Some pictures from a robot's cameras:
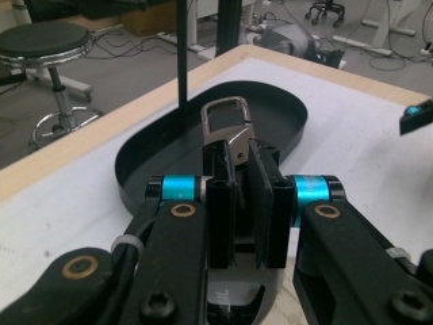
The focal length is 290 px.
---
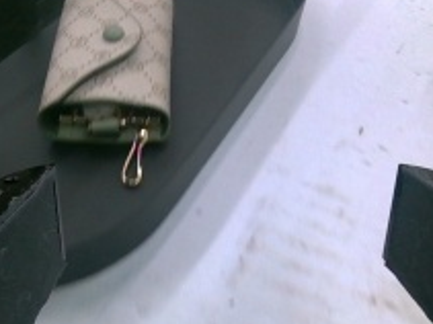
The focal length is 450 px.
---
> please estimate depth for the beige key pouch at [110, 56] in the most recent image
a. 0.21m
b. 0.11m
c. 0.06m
a
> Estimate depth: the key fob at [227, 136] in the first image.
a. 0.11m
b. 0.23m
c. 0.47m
a
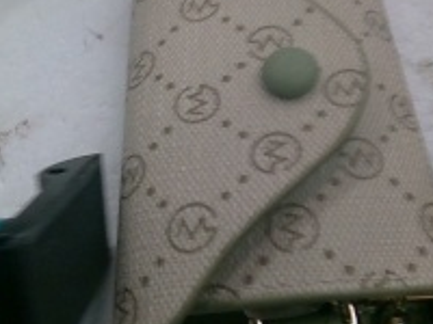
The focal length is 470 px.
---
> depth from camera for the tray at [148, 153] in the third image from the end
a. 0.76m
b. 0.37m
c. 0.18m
b
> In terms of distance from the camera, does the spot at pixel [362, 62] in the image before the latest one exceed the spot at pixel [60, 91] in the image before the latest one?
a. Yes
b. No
a
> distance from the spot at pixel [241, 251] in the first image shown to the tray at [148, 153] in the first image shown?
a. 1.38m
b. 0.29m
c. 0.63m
b
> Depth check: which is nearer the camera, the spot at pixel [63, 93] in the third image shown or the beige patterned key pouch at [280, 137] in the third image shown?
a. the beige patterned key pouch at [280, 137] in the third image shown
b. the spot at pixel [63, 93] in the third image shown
a
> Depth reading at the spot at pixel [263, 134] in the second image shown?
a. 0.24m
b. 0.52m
a
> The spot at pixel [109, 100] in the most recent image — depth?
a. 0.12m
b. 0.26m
a
